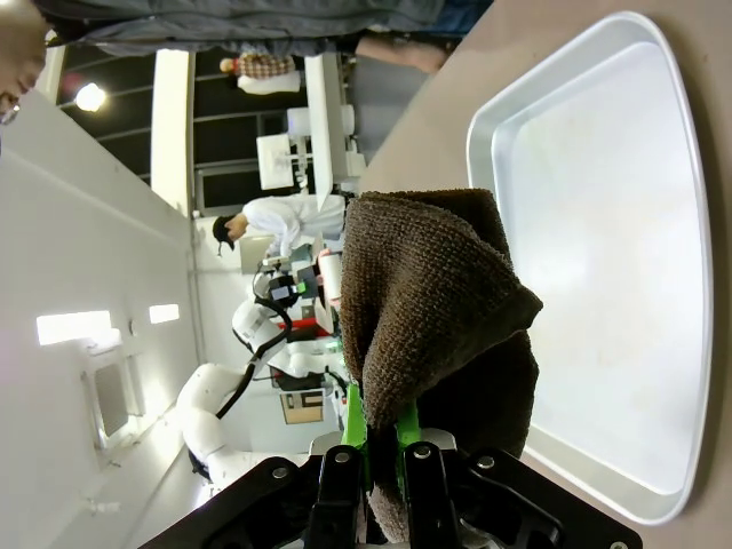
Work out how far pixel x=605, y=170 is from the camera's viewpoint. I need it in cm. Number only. 27.8
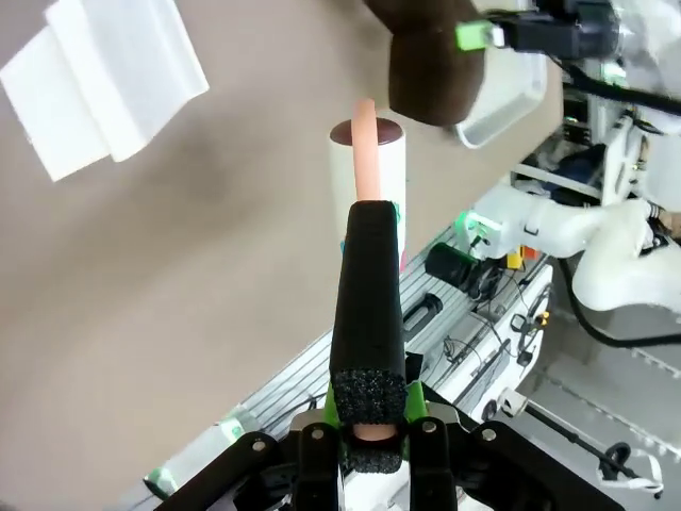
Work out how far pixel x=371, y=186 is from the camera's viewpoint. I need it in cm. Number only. 17.8
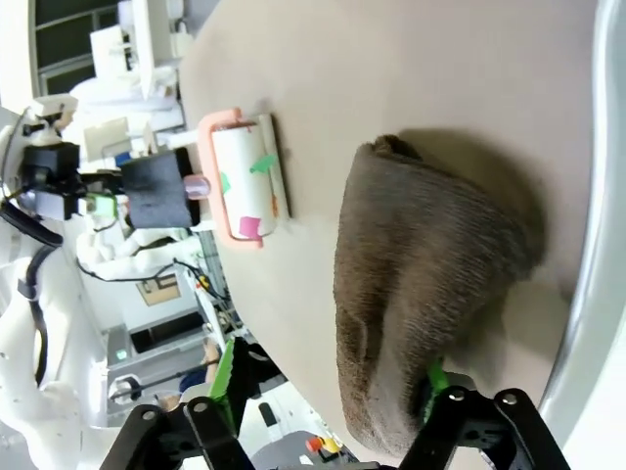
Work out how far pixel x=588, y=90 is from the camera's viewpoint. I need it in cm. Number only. 8.9
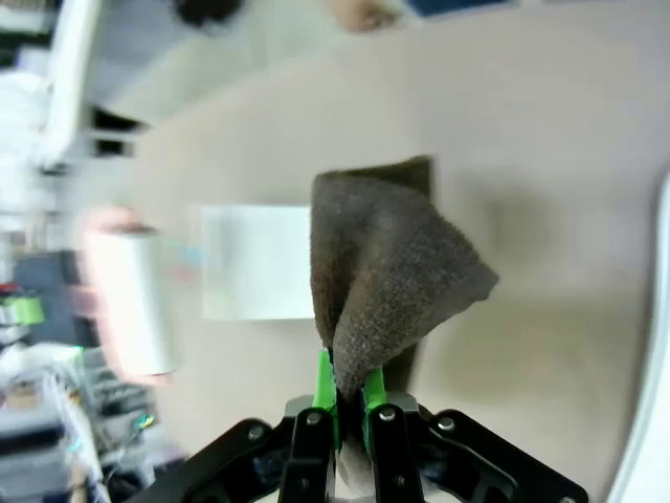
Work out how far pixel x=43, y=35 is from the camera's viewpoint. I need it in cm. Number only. 260.7
